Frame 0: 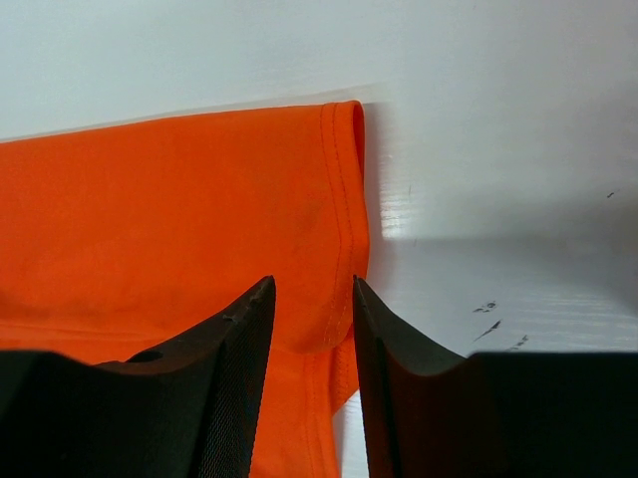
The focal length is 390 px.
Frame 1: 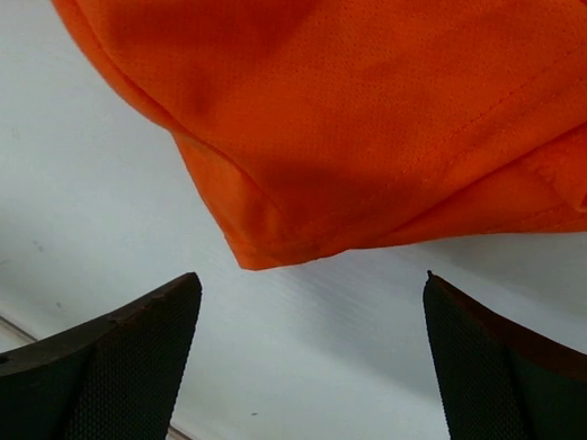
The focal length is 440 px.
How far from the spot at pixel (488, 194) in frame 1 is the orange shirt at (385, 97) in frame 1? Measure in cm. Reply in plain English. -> Between the orange shirt at (385, 97) in frame 1 and the spot at pixel (488, 194) in frame 1, the distance is 4.3 cm.
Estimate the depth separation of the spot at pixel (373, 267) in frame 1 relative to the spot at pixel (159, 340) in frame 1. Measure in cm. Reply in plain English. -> Behind the spot at pixel (159, 340) in frame 1, at a greater camera distance, sits the spot at pixel (373, 267) in frame 1, by 5.3 cm.
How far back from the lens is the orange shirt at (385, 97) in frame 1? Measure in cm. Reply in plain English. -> The z-distance from the camera to the orange shirt at (385, 97) in frame 1 is 13.0 cm.
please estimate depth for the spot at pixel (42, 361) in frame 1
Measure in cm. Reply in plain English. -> The depth of the spot at pixel (42, 361) in frame 1 is 8.0 cm.
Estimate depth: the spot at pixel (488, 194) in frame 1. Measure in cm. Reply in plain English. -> The spot at pixel (488, 194) in frame 1 lies at roughly 13.0 cm from the camera.
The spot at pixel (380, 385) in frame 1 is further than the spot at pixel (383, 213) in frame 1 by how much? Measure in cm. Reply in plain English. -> The spot at pixel (380, 385) in frame 1 is farther from the camera than the spot at pixel (383, 213) in frame 1 by 4.8 cm.
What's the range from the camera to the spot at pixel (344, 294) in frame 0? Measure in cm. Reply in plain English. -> By my estimate, the spot at pixel (344, 294) in frame 0 is 20.4 cm from the camera.
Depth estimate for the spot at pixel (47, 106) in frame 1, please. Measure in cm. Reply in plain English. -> Seen from the camera, the spot at pixel (47, 106) in frame 1 lies at a depth of 22.7 cm.
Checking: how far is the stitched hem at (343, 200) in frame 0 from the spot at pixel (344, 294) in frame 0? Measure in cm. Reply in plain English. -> The distance from the stitched hem at (343, 200) in frame 0 to the spot at pixel (344, 294) in frame 0 is 4.9 cm.
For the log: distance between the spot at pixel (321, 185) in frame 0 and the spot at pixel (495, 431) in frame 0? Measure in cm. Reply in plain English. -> The straight-line distance between the spot at pixel (321, 185) in frame 0 and the spot at pixel (495, 431) in frame 0 is 17.5 cm.
